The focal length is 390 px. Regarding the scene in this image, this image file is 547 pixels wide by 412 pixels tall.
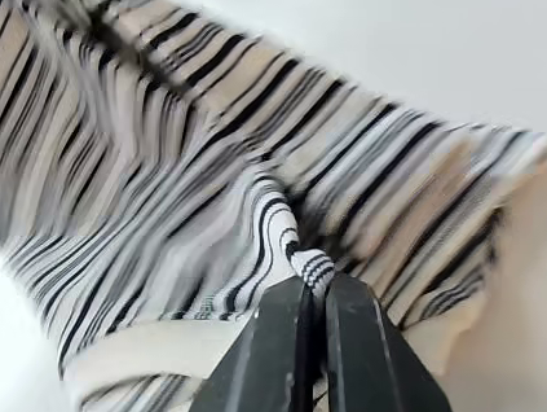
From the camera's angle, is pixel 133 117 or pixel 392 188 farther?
pixel 133 117

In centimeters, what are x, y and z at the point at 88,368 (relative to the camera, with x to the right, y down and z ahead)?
(-7.2, 6.4, 15.7)

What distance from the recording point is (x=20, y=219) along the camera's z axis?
0.242 m

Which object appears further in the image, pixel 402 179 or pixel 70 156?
pixel 70 156

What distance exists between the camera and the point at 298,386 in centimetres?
5.8

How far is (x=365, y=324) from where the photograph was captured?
0.219 feet

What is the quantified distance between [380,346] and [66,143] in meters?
0.225

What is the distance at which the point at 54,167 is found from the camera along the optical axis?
0.782 ft

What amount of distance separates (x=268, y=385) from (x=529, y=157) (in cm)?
12.3

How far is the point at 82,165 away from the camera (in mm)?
232

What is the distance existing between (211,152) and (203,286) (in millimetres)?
70

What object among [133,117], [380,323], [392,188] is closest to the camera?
[380,323]

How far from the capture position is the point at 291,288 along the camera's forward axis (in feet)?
0.271

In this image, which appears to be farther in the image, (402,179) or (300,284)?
(402,179)

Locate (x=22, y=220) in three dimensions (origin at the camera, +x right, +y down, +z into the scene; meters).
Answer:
(-0.139, 0.010, 0.241)

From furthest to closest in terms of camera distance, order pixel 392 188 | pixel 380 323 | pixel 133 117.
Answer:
1. pixel 133 117
2. pixel 392 188
3. pixel 380 323

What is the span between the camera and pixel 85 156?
0.763 feet

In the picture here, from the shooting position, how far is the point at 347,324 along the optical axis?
2.65 inches

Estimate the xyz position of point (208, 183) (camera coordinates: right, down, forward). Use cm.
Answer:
(-2.9, -1.0, 18.8)

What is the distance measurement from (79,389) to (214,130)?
12.5 centimetres

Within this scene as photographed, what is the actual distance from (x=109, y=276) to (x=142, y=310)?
3.0cm

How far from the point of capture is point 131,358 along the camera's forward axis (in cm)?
15.0

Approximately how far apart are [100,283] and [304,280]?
0.423ft
